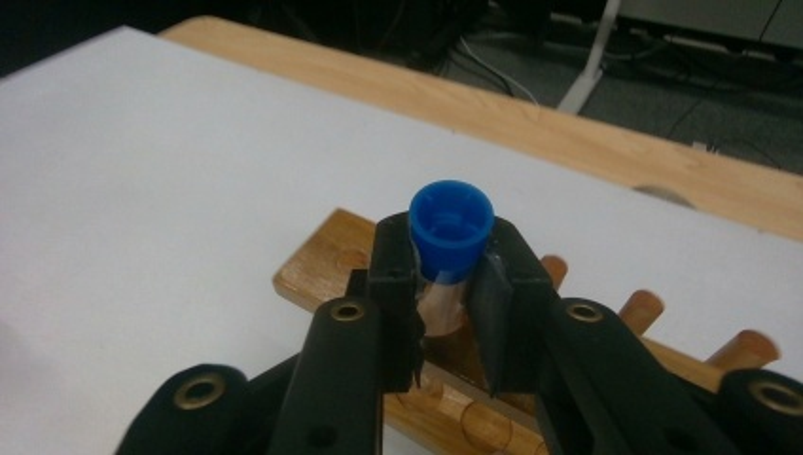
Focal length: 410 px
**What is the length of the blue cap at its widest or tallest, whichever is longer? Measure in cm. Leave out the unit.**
1.9

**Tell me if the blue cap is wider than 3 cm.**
No.

